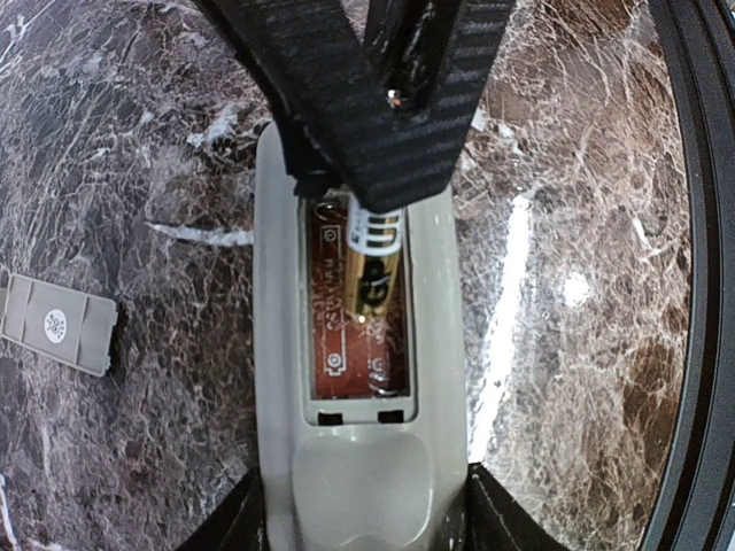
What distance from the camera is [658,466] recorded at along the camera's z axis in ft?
0.304

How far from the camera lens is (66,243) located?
10.9cm

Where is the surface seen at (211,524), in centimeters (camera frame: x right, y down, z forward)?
(-2.9, 4.9, 6.4)

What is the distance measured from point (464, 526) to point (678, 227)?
0.395 feet

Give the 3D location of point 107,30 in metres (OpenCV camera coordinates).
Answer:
(-0.112, -0.110, 0.127)

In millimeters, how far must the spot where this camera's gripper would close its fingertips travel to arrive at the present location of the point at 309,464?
25

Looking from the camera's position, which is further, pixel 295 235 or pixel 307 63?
pixel 295 235

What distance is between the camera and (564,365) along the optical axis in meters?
0.100

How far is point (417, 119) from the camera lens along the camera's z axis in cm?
5.1

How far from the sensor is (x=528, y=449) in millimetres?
96

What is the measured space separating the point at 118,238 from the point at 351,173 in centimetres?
9.3

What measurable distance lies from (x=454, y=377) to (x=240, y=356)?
0.185ft

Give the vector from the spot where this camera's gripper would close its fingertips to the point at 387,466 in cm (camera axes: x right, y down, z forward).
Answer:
(0.4, -1.4, -1.6)

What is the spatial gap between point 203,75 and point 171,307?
0.081 meters

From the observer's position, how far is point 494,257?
106 mm

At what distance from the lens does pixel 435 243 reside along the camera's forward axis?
0.087 meters

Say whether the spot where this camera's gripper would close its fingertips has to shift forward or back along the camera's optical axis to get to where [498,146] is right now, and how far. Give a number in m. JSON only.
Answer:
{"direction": "forward", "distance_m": 0.020}

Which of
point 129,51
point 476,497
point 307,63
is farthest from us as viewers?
point 129,51

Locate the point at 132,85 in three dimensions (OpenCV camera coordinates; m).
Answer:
(-0.085, -0.072, 0.120)

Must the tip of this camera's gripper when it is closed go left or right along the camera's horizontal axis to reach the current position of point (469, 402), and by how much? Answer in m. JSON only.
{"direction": "right", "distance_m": 0.027}

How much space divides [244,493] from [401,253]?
0.065m

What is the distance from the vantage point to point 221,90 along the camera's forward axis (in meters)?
0.118

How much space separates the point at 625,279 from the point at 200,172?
137 mm

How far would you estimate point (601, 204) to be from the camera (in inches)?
4.28

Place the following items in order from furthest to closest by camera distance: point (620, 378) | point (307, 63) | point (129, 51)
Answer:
point (129, 51)
point (620, 378)
point (307, 63)

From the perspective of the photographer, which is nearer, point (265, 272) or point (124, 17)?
point (265, 272)
